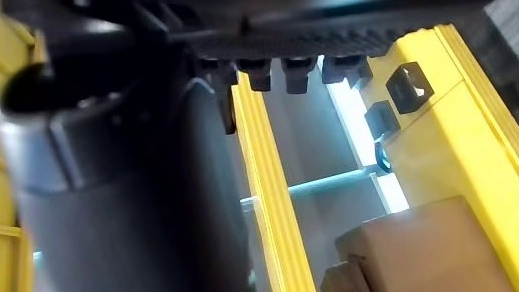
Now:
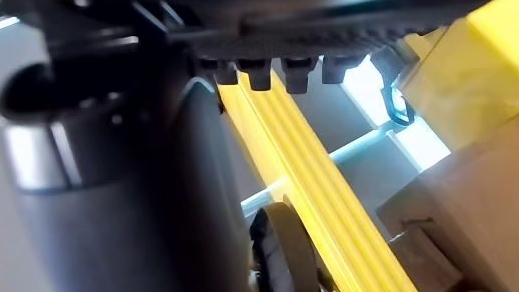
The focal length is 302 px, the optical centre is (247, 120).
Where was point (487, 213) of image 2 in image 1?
[404, 263]
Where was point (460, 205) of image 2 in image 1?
[386, 253]
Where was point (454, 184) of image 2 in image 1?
[386, 237]
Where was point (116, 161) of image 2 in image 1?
on the gripper
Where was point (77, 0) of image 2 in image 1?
on the gripper
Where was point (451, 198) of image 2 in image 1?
[381, 246]
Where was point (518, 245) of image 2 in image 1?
out of view
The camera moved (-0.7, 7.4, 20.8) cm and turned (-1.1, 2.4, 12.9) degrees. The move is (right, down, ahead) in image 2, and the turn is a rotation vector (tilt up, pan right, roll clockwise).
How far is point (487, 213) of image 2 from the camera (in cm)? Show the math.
Match in image 1: (404, 263)
Lens distortion: small
With the camera's turn undone = (404, 263) rotated by (1.1, -2.4, -12.9) degrees = (413, 217)
Parallax in x = 413 - 487 = -74 px
Pixels from centre = 413 - 247 = 166 px
Depth = (focal length * move right - pixels from centre * move ahead) / parallax = (302 * (-0.7) - 166 * 20.8) / (-74) = (-211.4 - 3452.8) / (-74) = -3664.2 / (-74) = 49.5 cm
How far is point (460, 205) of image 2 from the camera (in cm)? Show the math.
Match in image 1: (386, 253)
Lens distortion: small
With the camera's turn undone = (386, 253) rotated by (1.1, -2.4, -12.9) degrees = (395, 212)
Parallax in x = 395 - 460 = -65 px
Pixels from centre = 395 - 247 = 148 px
Depth = (focal length * move right - pixels from centre * move ahead) / parallax = (302 * (-0.7) - 148 * 20.8) / (-65) = (-211.4 - 3078.4) / (-65) = -3289.8 / (-65) = 50.6 cm
